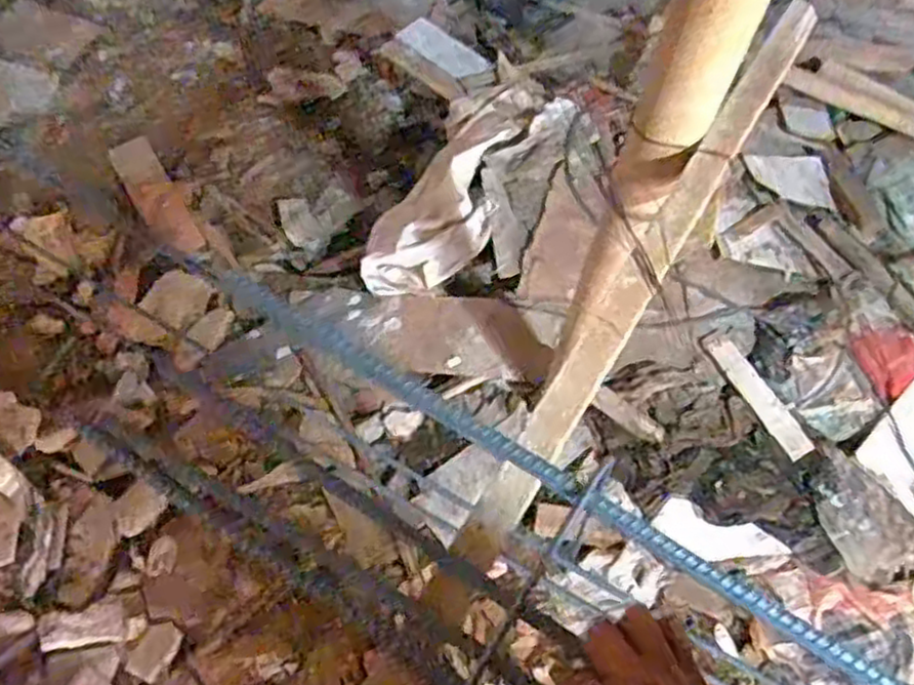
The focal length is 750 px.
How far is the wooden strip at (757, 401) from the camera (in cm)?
138.4
